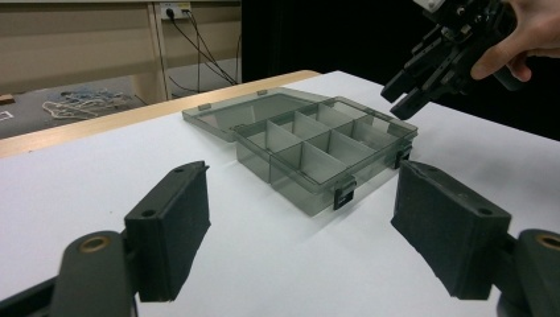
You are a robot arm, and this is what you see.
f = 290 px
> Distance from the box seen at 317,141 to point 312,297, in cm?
roughly 17.4 centimeters
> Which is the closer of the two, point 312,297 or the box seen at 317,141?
point 312,297
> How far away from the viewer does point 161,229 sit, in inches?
roughly 2.6 inches
